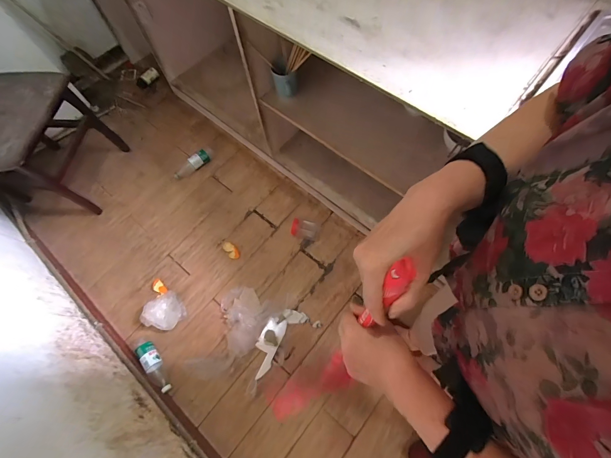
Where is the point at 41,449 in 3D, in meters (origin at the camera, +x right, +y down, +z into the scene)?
(-0.509, 0.424, 0.563)

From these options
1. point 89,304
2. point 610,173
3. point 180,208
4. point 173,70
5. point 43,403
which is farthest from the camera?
point 173,70

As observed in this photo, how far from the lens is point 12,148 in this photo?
98.1 cm

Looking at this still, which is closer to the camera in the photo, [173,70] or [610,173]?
[610,173]

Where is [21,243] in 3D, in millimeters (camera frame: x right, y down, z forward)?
(-1186, 62, 1223)

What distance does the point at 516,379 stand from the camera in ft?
0.74

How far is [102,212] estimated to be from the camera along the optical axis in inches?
54.54

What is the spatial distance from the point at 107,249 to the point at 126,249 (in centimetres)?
8.4

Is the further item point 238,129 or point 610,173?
point 238,129

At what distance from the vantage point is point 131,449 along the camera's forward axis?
745mm

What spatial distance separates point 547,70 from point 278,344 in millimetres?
1118

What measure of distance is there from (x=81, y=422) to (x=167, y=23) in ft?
5.14

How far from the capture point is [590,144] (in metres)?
0.21

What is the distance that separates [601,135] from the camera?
207 millimetres

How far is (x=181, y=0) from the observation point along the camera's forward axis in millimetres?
1285

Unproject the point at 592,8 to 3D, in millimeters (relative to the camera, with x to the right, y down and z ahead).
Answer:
(665, -511, 678)

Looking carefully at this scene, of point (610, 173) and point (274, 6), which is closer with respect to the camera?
point (610, 173)

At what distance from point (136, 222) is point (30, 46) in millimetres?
906

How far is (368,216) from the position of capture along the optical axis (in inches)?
48.32

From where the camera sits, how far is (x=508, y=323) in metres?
0.24

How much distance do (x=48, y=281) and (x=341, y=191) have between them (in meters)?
1.22

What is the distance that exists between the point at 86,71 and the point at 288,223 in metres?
1.55

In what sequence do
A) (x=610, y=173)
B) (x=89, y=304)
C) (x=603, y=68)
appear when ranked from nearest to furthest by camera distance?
(x=610, y=173) → (x=603, y=68) → (x=89, y=304)
